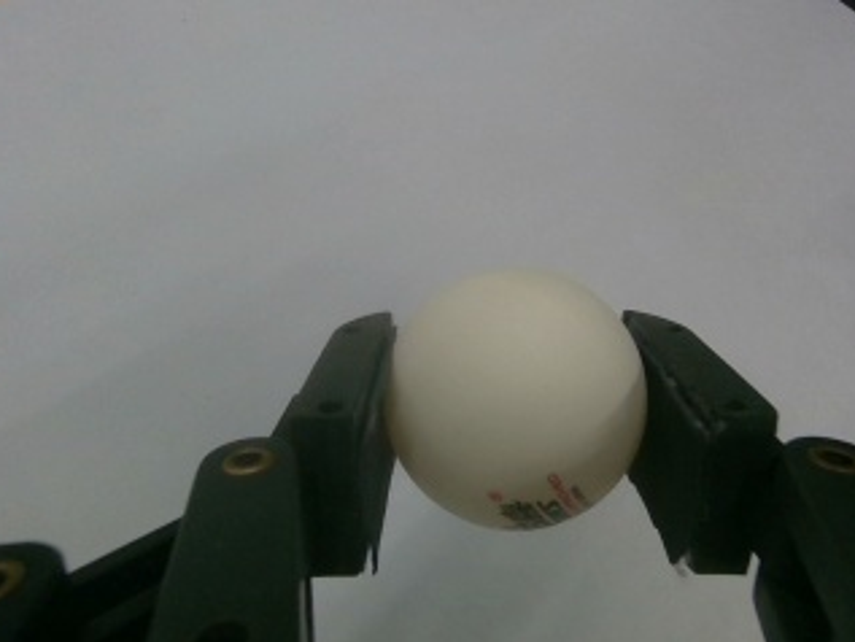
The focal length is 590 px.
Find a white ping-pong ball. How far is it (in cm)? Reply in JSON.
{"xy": [516, 389], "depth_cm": 6.7}
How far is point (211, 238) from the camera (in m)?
0.208
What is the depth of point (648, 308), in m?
0.236
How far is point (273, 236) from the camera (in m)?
0.214
